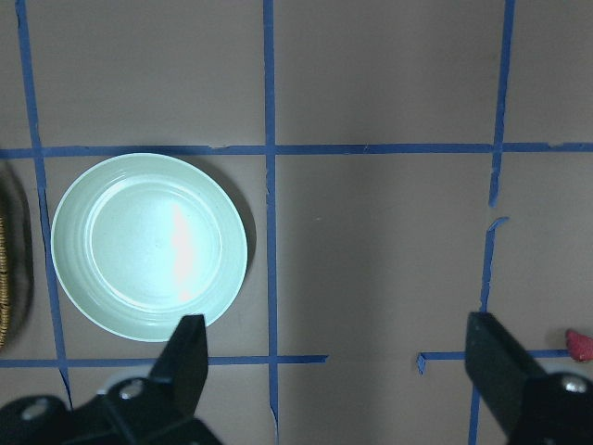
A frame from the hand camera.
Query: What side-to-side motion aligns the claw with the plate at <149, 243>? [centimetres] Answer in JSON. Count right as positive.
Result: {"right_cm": -18.4}
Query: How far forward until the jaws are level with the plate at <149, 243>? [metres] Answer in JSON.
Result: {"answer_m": 0.297}
